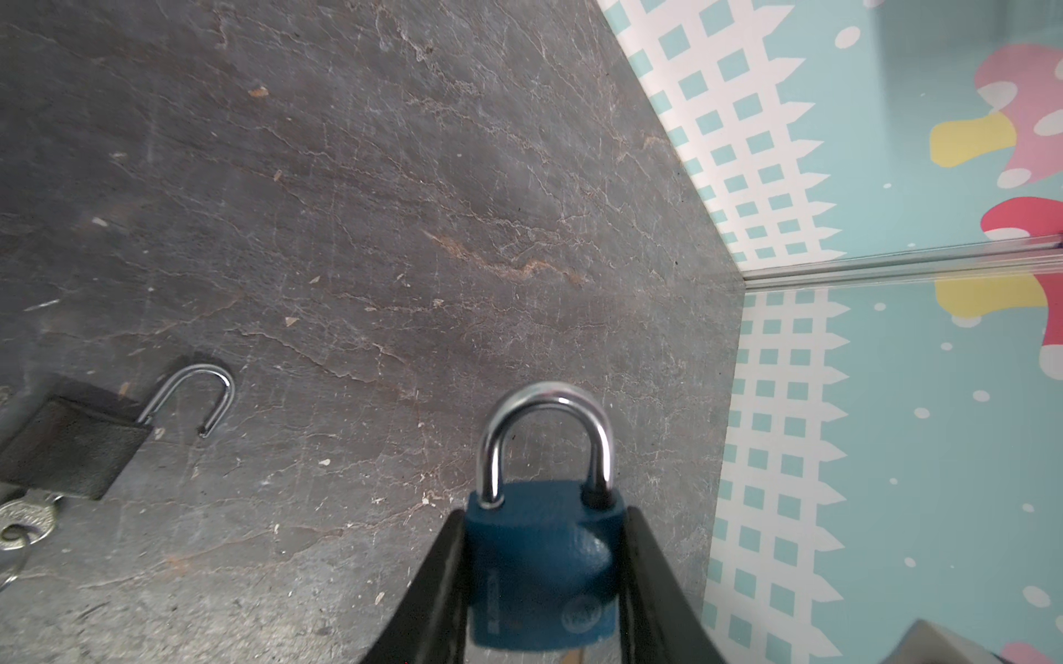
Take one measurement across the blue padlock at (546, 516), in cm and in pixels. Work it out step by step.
Real size ≈ 3.5 cm
Endpoints: (465, 516), (623, 516)
Size in the image = 623 - 465 = 158 px
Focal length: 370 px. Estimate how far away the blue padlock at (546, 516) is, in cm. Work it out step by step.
Distance from the camera = focal length * real size / size in the image = 370 * 3.5 / 158 = 8.2 cm
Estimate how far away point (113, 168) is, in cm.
15.7
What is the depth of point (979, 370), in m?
0.51
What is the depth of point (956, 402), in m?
0.51
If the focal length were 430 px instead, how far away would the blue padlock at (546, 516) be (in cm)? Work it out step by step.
Distance from the camera = focal length * real size / size in the image = 430 * 3.5 / 158 = 9.5 cm
